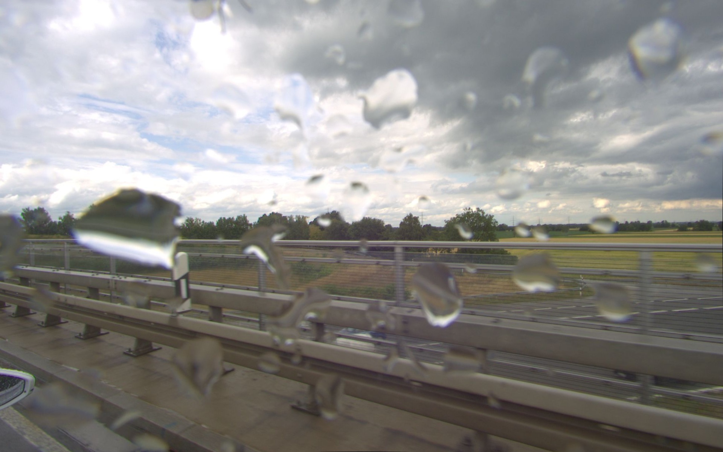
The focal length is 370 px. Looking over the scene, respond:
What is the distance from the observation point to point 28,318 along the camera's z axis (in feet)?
20.1

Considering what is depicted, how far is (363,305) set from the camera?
43.3m

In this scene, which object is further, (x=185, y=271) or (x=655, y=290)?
(x=185, y=271)

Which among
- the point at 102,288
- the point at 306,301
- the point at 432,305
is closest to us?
the point at 102,288

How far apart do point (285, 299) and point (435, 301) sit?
1898 centimetres

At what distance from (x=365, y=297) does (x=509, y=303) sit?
1711 centimetres

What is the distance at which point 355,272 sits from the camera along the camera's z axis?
3067 inches

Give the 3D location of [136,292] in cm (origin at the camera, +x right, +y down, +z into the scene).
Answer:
(-262, 67, 431)

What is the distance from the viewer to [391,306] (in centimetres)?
4397

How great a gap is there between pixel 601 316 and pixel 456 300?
51.6 ft

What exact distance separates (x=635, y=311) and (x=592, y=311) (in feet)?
14.5

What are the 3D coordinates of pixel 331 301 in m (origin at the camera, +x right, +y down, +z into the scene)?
(-3.60, 7.91, 44.02)

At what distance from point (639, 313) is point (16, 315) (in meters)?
46.6

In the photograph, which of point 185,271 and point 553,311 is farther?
point 553,311

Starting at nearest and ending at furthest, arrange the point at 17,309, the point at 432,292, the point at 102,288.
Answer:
1. the point at 102,288
2. the point at 17,309
3. the point at 432,292

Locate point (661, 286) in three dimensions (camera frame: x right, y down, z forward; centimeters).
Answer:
(206, 35, 254)

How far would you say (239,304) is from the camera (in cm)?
4492

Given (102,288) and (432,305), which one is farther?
(432,305)

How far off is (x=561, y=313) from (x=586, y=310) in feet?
10.8

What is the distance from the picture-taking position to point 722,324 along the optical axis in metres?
33.4

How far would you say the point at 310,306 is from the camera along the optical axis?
41816 mm

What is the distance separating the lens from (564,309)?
39.7 meters

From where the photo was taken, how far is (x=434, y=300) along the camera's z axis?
154ft
